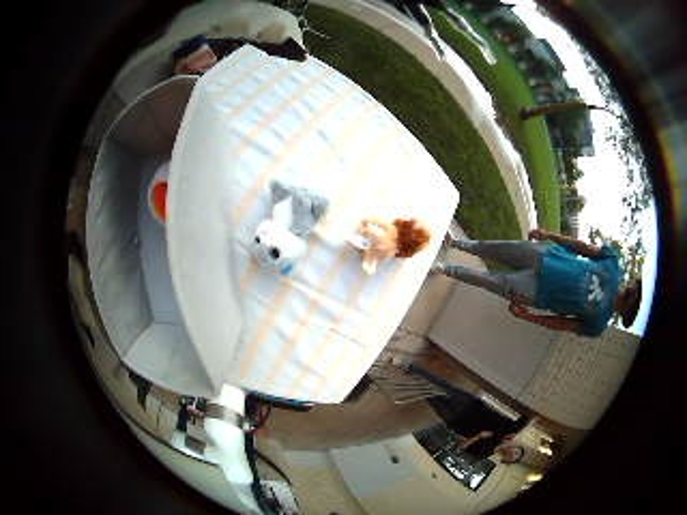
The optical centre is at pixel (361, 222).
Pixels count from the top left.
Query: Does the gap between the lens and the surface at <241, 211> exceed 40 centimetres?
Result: No.
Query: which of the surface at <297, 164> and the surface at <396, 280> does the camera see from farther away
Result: The surface at <396, 280>.
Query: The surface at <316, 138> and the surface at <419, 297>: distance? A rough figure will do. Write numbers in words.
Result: One hundred forty-eight centimetres.
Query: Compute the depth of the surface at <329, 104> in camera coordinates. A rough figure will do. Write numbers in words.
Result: Twenty-six centimetres.
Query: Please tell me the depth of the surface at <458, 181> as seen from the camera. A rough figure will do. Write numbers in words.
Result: One hundred forty-six centimetres.
